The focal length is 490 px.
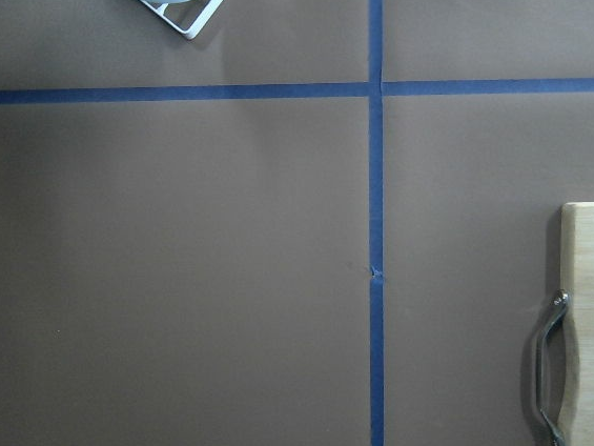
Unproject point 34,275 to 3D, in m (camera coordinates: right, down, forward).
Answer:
(-0.197, 0.039, 0.366)

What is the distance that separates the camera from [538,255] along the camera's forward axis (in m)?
0.354

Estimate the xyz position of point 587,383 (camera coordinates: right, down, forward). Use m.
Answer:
(0.204, 0.113, 0.345)

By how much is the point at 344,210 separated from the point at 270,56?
4.88 inches

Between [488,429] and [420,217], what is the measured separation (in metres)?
0.165

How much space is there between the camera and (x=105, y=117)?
0.357 meters

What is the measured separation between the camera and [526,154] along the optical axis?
35.0 centimetres

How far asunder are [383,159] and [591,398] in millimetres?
223

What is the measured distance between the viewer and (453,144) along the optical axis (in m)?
0.351

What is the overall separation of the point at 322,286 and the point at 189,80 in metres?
0.179

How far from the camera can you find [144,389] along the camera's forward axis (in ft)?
1.210

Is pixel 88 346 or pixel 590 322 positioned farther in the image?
pixel 88 346

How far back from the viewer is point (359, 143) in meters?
0.353

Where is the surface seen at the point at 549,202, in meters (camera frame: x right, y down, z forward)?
(0.182, -0.015, 0.351)

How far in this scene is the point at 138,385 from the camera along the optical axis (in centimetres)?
36.9

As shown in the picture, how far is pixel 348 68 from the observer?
0.350 meters

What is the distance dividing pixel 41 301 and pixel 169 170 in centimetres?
13.8

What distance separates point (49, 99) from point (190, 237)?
14.5 centimetres

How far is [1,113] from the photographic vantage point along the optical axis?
0.359 meters

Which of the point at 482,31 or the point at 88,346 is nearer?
the point at 482,31
